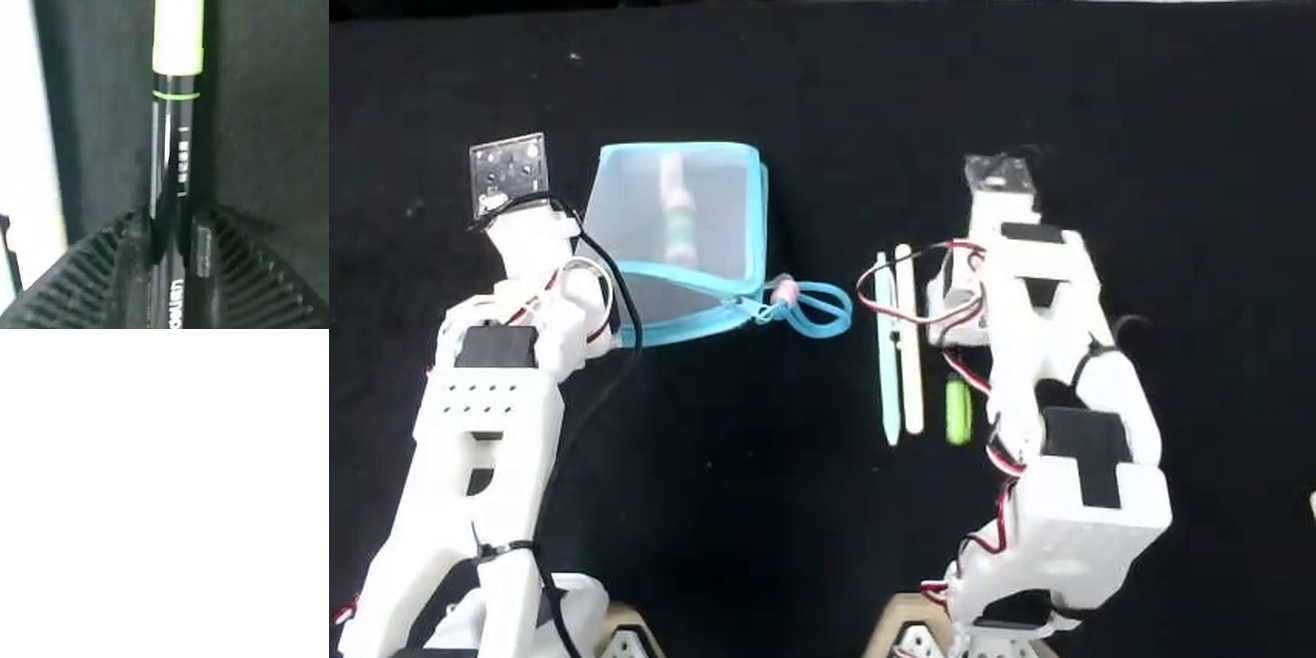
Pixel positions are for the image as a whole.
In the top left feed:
### Which sits closer to the camera, the surface at [91, 53] or the surface at [267, 325], in this frame?
Closer: the surface at [267, 325]

### I want to know how far the green-and-black marker @ [178, 123] is from the surface at [57, 238]. I need it in mm.
Best guess: 45 millimeters.

### Estimate the distance from the camera to the green-and-black marker @ [178, 123]. I need it in mm.
Roughly 108 millimeters from the viewpoint.

### Could you estimate how far the surface at [104, 246] is from the camera in mm?
Maybe 111 millimeters.

### The surface at [57, 238] is how far from the camera in mm?
Approximately 124 millimeters.

### So how far away from us is the surface at [118, 95] in this picture in mm?
Looks like 113 millimeters.

